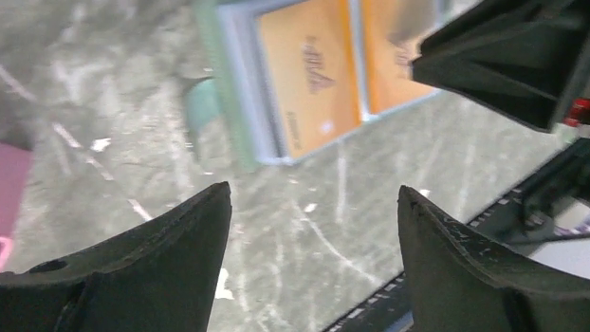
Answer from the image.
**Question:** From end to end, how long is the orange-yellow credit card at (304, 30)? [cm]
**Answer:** ~8.5 centimeters

